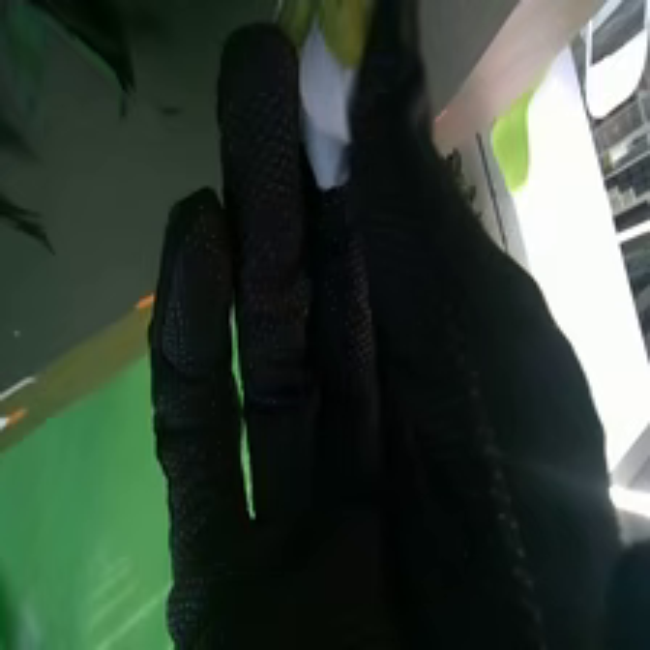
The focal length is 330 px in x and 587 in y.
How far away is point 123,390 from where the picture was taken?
1.263ft

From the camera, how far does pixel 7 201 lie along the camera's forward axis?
12.3 centimetres

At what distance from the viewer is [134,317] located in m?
0.276

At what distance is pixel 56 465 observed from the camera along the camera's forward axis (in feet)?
1.170

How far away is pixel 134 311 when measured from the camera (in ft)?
0.878

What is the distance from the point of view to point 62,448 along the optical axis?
36.1cm

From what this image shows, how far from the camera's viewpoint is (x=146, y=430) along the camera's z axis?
395mm

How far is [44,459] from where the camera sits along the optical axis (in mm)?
354
